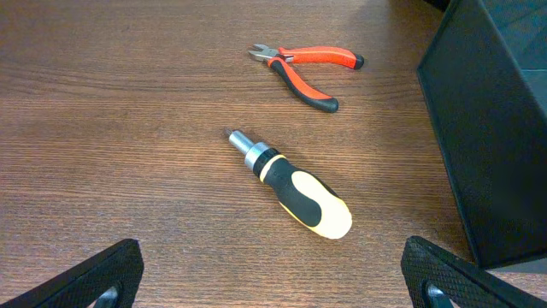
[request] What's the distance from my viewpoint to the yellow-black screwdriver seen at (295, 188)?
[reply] 17.8 cm
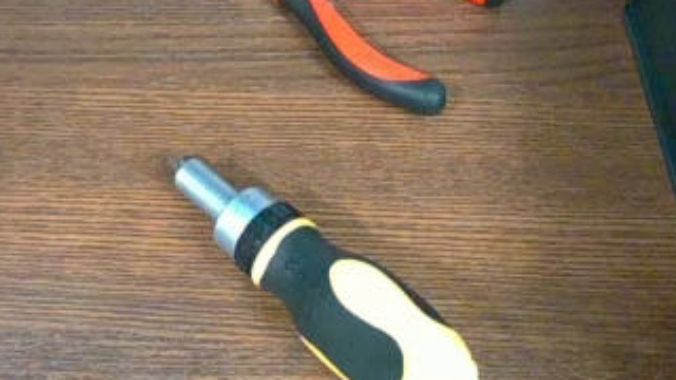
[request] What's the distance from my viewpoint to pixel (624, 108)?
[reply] 25.3 cm
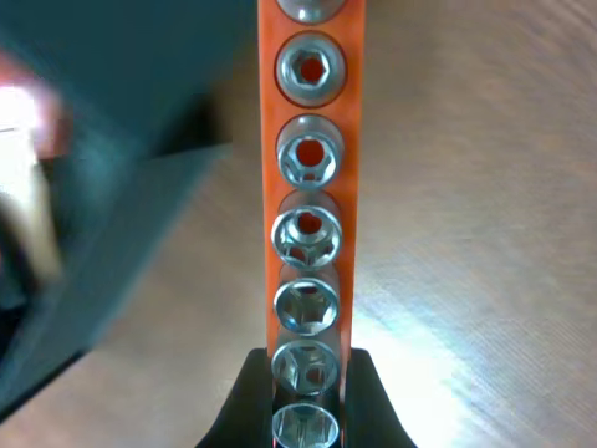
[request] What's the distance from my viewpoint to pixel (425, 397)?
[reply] 23.8 cm
